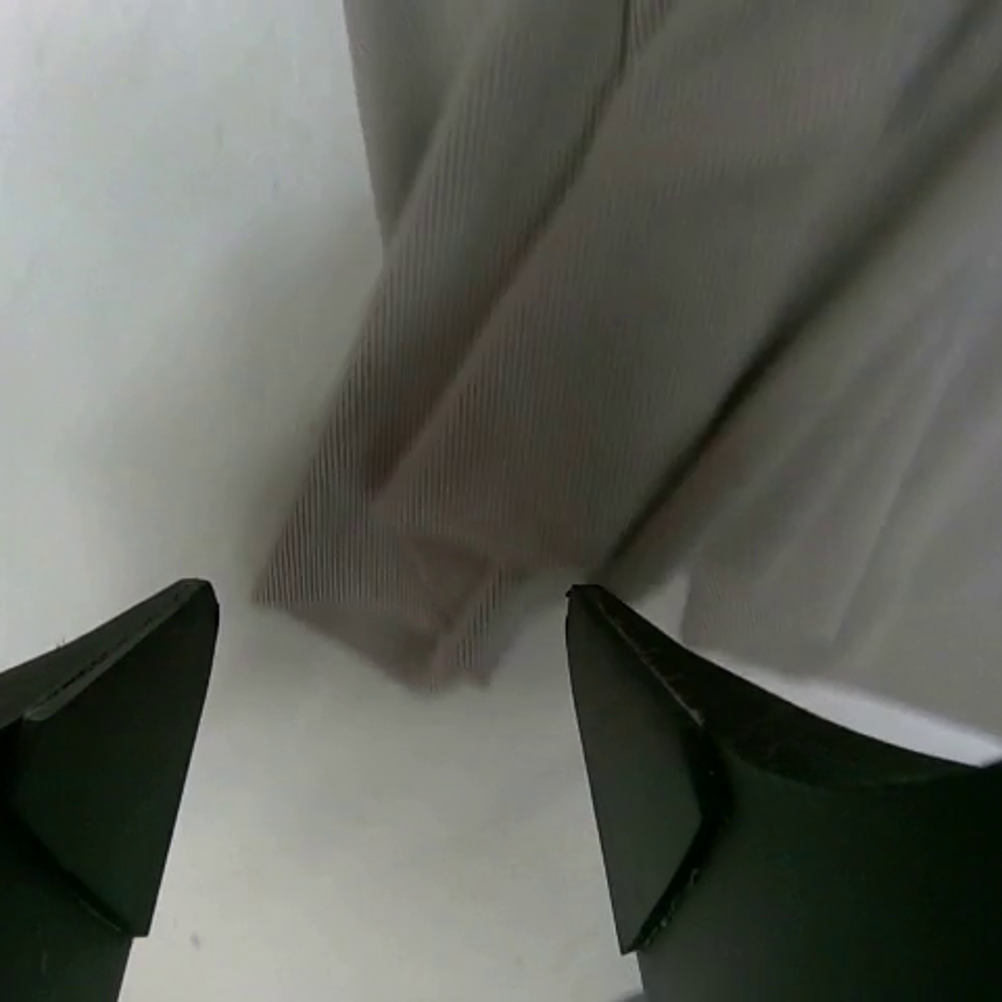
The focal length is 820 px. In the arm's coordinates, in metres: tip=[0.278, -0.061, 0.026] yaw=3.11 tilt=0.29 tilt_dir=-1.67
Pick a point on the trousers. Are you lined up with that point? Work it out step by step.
Trousers: pixel (702, 376)
Spot straight below the gripper: (388, 539)
Gap right in the picture ≈ 0.056 m
Gap up in the picture ≈ 0.036 m
Picture right, in the arm's axes = (cos(yaw), sin(yaw)) = (cos(3.11), sin(3.11)) = (-1.000, 0.032)
Picture up, in the arm's axes = (-sin(yaw), cos(yaw)) = (-0.032, -1.000)
Move = gap right × picture right + gap up × picture up = 0.056 × (-1.000, 0.032) + 0.036 × (-0.032, -1.000) = (-0.057, -0.034) m
Target = tip + move = (0.278, -0.061) + (-0.057, -0.034) = (0.221, -0.095) m
Distance to move = √((-0.057)² + (-0.034)²) = 0.066 m
Lined up (within 0.02 m)? 0.066 ≥ 0.02, so no
